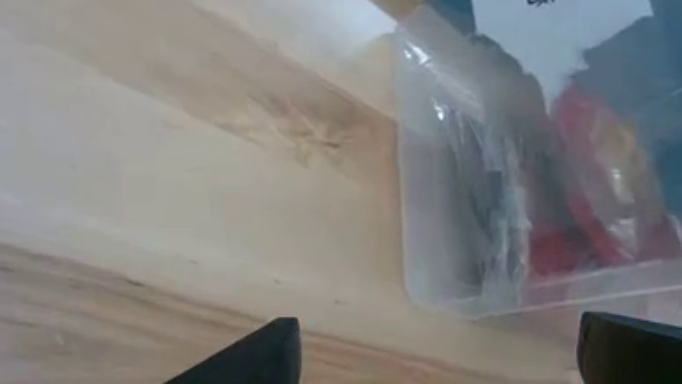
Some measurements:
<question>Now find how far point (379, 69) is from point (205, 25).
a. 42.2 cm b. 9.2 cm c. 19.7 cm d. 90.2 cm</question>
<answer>b</answer>
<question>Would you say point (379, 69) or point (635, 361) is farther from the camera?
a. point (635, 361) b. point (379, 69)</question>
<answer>b</answer>
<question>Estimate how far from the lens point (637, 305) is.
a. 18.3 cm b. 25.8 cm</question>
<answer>a</answer>
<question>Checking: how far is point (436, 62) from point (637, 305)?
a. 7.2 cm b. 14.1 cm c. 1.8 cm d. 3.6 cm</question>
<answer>b</answer>
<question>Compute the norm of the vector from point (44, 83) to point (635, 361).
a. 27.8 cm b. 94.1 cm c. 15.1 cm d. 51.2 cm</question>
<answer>c</answer>
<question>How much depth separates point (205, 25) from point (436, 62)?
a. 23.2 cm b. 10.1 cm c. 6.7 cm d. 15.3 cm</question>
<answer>c</answer>
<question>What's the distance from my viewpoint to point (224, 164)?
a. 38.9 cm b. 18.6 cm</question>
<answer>b</answer>
